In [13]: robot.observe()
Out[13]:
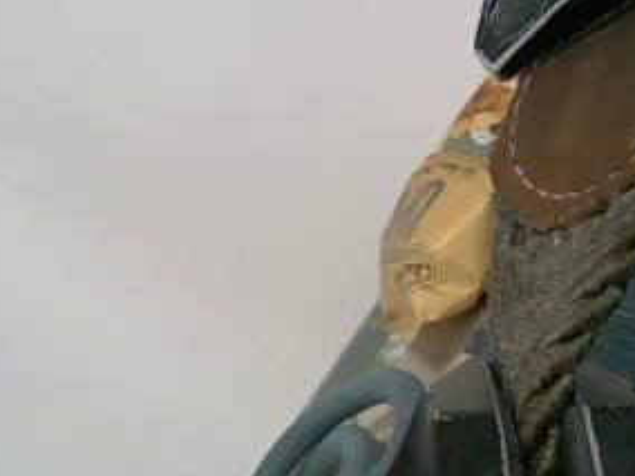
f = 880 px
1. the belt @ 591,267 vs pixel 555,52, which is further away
pixel 555,52
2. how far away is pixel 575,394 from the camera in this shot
around 7.7 cm
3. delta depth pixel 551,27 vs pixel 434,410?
around 2.1 cm
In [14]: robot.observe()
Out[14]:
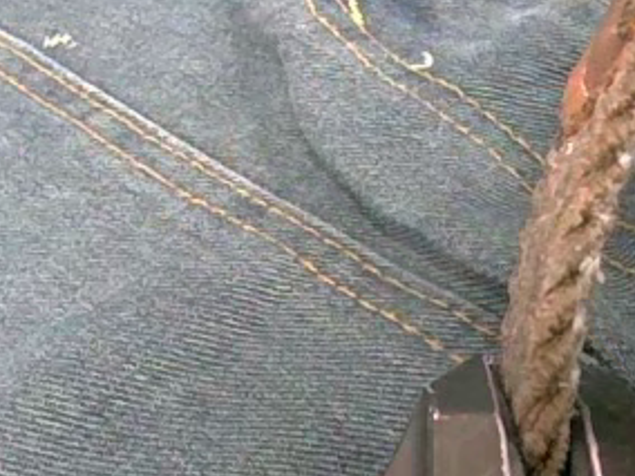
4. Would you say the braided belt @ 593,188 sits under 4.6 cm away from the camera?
no
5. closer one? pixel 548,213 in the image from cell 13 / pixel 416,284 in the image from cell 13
pixel 548,213 in the image from cell 13
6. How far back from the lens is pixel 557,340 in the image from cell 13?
around 7.8 cm
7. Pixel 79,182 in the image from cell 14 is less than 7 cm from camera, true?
no
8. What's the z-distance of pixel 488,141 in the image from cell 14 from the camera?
around 13.5 cm
